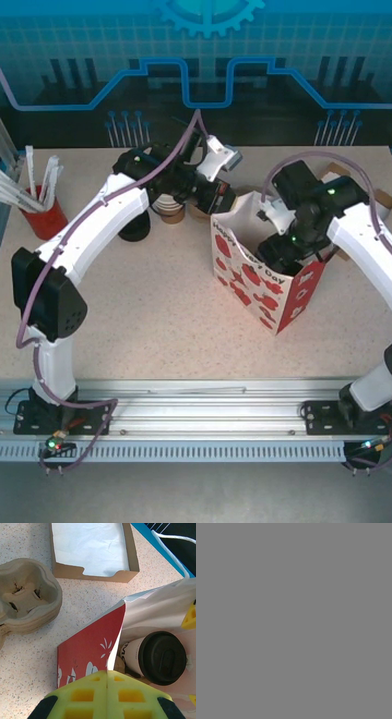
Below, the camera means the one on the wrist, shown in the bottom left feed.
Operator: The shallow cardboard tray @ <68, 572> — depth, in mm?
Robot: Somewhere near 356 mm.
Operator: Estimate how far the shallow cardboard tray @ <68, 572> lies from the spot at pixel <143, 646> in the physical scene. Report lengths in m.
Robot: Approximately 0.23 m.
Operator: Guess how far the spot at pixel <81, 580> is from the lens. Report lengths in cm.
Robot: Its depth is about 40 cm.
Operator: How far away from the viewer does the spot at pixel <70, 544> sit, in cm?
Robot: The camera is 39 cm from the spot at pixel <70, 544>.
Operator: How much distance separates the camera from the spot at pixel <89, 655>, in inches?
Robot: Somewhere near 5 in.
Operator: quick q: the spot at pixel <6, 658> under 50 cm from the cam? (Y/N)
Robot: Y
